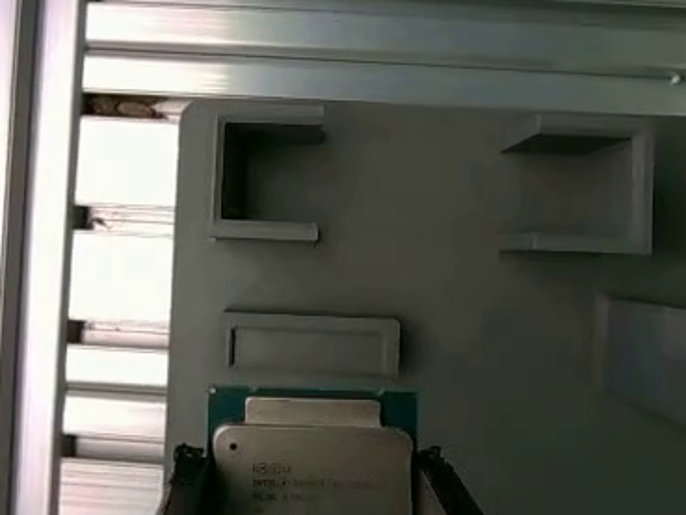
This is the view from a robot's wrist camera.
real length of the grey holder block at column 264, row 341?
A: 9 cm B: 6 cm
-> B: 6 cm
Checking: how far is the grey holder block at column 264, row 341 from my camera right now?
A: 24 cm B: 11 cm
-> A: 24 cm
Is the grey holder block at column 264, row 341 more than 3 cm wide, edge to edge?
A: Yes B: No
-> B: No
